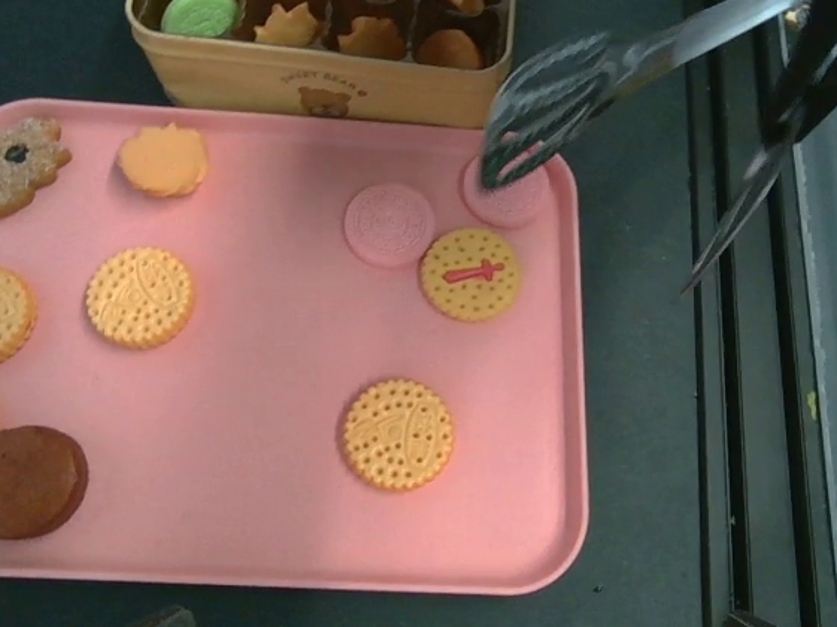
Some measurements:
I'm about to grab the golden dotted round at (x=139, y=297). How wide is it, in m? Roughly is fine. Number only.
0.05

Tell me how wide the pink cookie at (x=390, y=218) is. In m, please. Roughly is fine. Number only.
0.04

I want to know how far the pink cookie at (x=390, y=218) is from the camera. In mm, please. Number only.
322

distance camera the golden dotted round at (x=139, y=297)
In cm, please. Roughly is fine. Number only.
29

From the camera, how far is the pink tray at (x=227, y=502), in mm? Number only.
273

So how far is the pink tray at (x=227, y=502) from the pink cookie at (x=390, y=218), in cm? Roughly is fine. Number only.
15

